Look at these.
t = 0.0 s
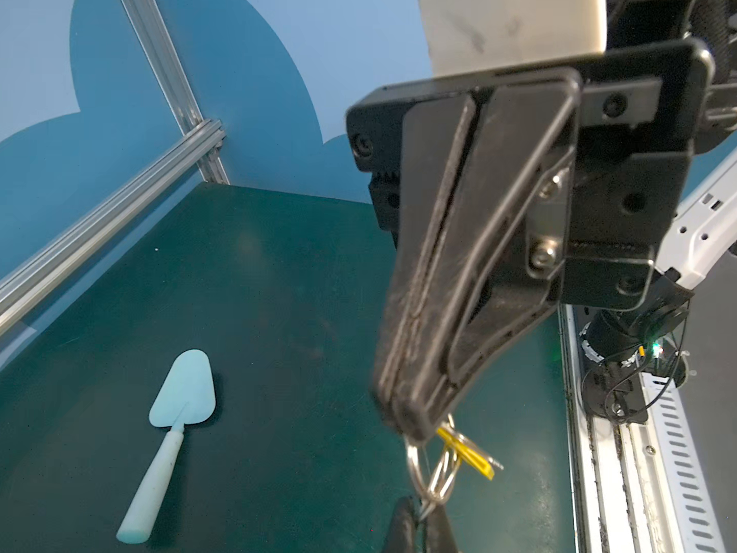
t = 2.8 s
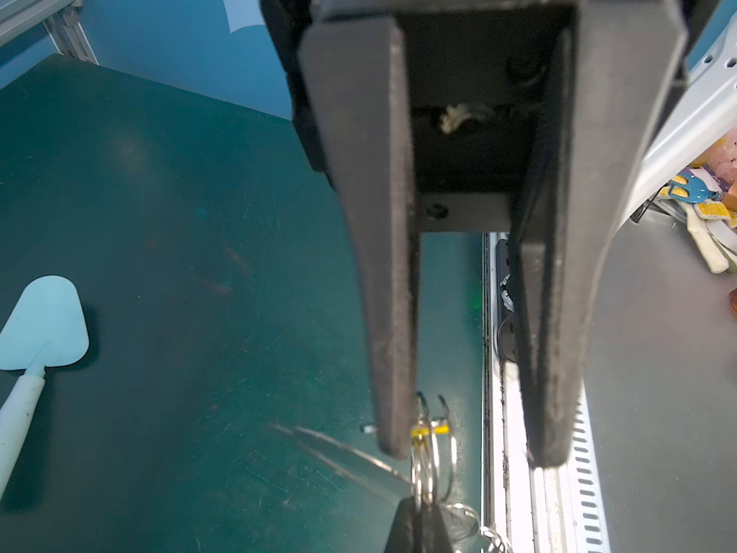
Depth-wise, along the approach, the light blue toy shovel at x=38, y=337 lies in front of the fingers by 23.0 centimetres.
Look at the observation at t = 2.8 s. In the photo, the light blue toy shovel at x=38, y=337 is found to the left of the gripper.
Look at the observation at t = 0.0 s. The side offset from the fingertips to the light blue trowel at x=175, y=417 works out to 27.1 centimetres left.
